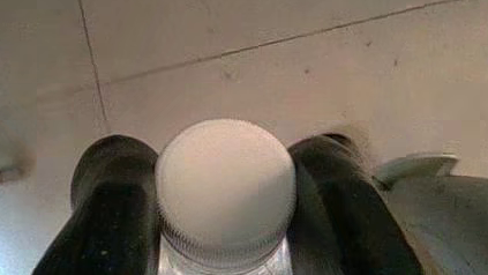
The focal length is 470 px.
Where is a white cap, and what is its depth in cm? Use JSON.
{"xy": [224, 172], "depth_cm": 8.5}
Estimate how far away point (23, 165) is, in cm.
69.5
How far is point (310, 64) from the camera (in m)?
0.622
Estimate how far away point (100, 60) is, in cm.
67.0
